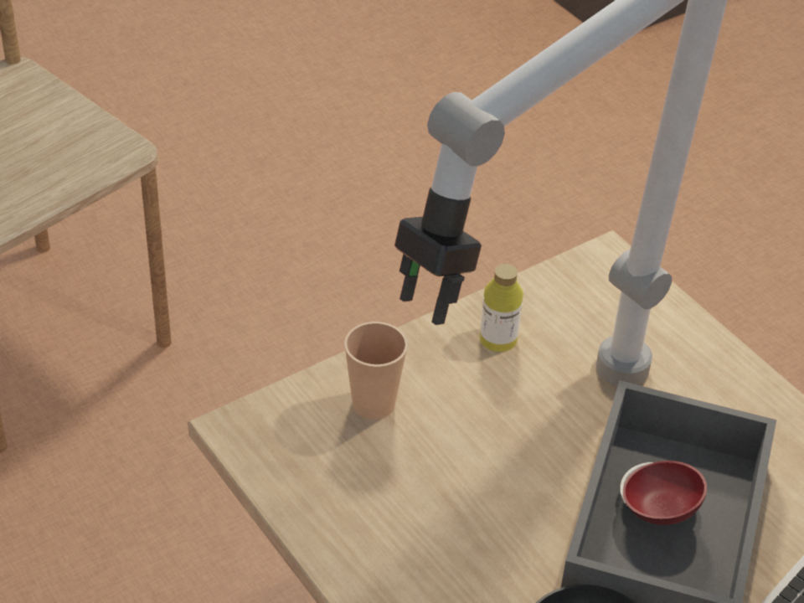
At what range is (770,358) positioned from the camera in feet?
9.829

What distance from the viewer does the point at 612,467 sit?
1.947 meters

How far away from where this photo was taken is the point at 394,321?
303.0cm

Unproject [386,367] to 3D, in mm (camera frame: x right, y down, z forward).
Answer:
(-19, 82, 1915)

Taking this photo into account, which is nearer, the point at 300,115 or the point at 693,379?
the point at 693,379

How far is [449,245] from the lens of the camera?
63.01 inches

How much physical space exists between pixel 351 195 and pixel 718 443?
149.3 centimetres

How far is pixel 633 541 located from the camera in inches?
73.35

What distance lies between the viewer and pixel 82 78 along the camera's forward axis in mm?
3578

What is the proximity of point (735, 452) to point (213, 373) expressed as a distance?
1.225 meters

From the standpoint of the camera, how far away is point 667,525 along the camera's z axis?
1.883m

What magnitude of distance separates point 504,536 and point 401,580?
14.3cm

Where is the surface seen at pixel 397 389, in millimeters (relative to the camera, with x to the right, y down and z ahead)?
(-6, 113, 1977)

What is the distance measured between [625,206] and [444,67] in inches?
24.63

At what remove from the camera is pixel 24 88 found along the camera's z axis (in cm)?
276.8

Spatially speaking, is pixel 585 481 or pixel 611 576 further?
pixel 585 481

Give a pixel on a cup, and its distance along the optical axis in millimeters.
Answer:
(374, 367), 1911 millimeters

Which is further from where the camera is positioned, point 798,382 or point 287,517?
point 798,382
